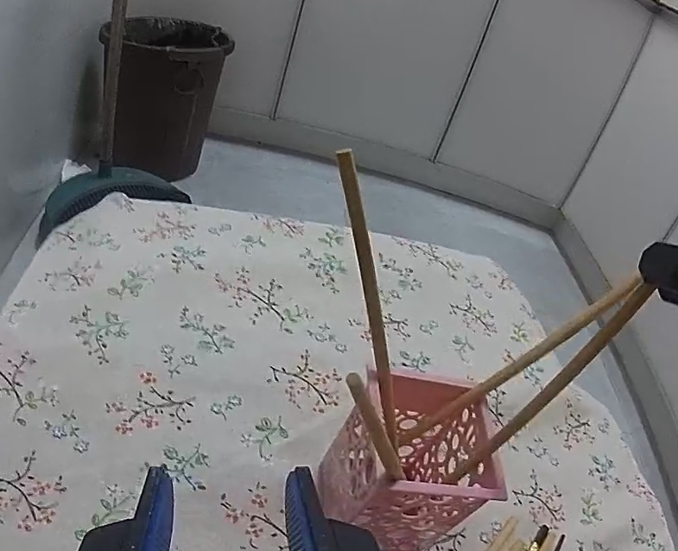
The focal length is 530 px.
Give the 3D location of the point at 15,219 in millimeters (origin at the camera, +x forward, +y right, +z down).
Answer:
(736, -508, -105)

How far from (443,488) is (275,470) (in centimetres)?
12.9

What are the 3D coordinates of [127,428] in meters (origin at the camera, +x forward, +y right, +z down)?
(0.318, -0.137, 0.099)

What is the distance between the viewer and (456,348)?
479 mm

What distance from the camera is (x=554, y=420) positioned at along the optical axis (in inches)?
18.02

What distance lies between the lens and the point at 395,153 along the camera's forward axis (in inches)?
51.11

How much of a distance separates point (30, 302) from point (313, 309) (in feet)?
0.777

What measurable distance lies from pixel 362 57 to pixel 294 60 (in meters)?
0.151

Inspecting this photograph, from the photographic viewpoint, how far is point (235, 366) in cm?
38.2

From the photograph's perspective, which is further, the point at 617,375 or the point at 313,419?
the point at 617,375

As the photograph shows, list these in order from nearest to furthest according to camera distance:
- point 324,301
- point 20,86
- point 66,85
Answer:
1. point 324,301
2. point 20,86
3. point 66,85

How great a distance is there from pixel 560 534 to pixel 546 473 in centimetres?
5.8

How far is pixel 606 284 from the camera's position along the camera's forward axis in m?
1.172

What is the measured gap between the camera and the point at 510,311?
56.2 cm

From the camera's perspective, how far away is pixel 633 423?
3.122ft

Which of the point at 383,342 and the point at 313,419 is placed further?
the point at 313,419

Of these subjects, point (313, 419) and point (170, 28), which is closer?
point (313, 419)

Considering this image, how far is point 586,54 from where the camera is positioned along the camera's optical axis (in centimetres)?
112.2

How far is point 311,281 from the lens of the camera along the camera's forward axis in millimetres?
480

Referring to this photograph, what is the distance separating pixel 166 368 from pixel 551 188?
1.272 meters

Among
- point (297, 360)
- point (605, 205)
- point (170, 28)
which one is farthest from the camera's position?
point (605, 205)

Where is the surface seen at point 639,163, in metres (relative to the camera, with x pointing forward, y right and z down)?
(1.100, 0.719, -0.283)

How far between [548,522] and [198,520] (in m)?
0.276
